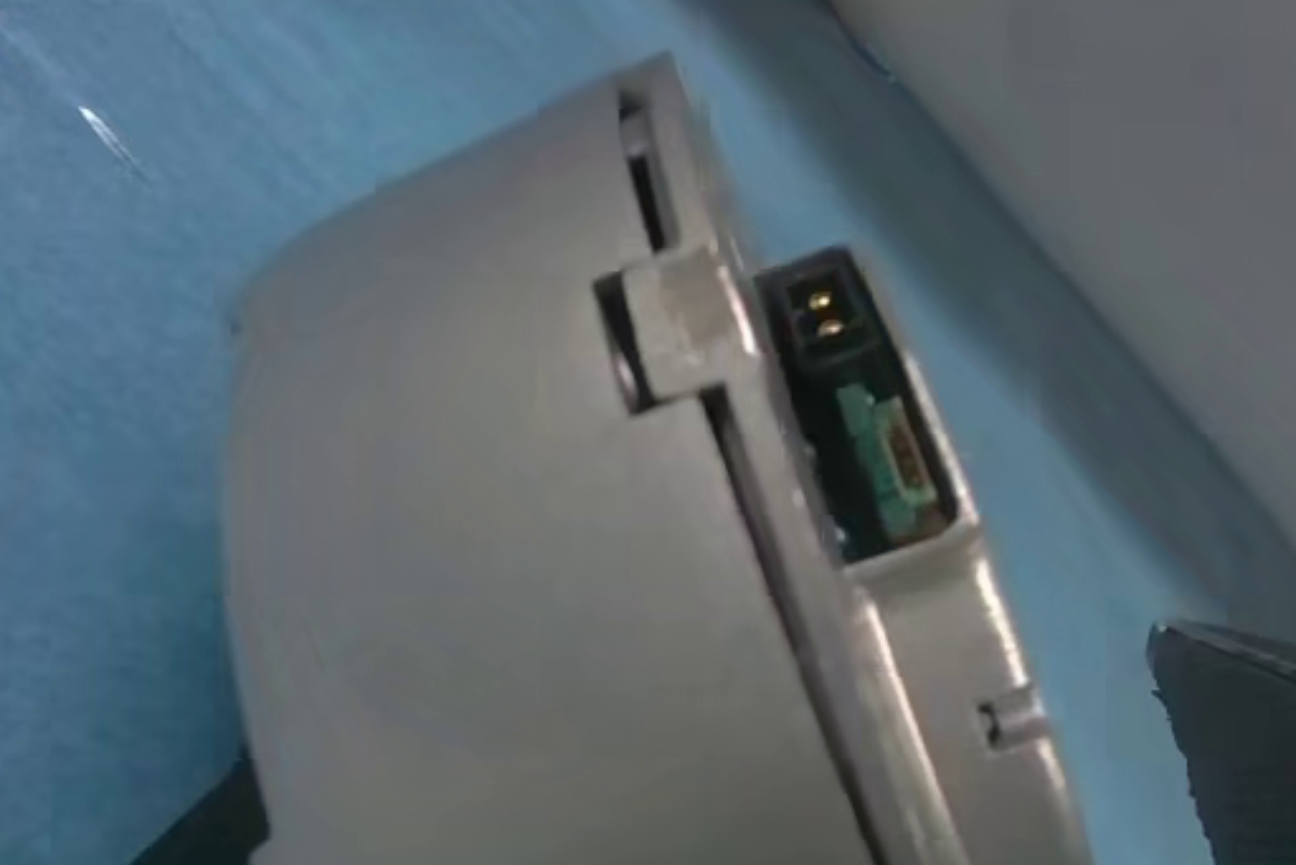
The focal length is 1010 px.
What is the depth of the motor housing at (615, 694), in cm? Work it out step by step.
Physical span: about 4.9 cm
Endpoints: (267, 815), (993, 563)
Span in the image = sqrt((993 - 267)^2 + (815 - 563)^2) = 768 px
Distance = focal length * physical span / span in the image = 1010 * 4.9 / 768 = 6.4 cm
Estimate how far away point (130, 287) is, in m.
0.13
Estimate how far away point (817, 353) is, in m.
0.07
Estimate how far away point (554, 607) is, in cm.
6.1
